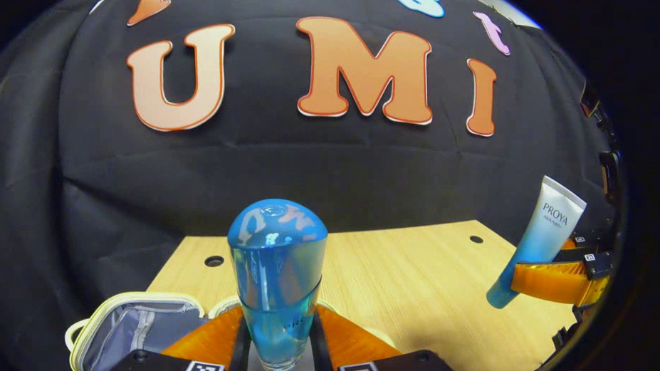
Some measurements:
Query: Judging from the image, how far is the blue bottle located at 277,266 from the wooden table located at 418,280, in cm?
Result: 53.3
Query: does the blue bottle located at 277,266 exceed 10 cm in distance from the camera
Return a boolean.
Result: False
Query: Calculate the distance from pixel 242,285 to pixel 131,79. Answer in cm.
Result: 70.7
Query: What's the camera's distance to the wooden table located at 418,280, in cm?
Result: 49.2
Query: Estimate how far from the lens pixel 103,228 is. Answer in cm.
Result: 47.3
